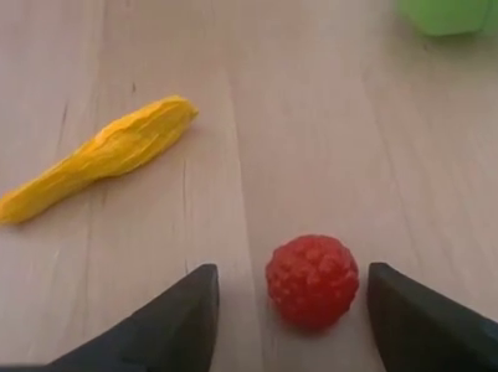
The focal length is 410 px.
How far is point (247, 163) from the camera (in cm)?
12.4
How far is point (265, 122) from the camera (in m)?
0.132
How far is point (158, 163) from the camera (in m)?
0.125
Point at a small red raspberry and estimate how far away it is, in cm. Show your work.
Position in the image: (312, 279)
Edge pixels: (292, 240), (334, 324)
Size in the image = √((334 - 292)² + (324 - 240)²) = 94 px
True size ≈ 2.3 cm
Depth = focal length · true size / size in the image = 410 · 2.3 / 94 = 10.0 cm
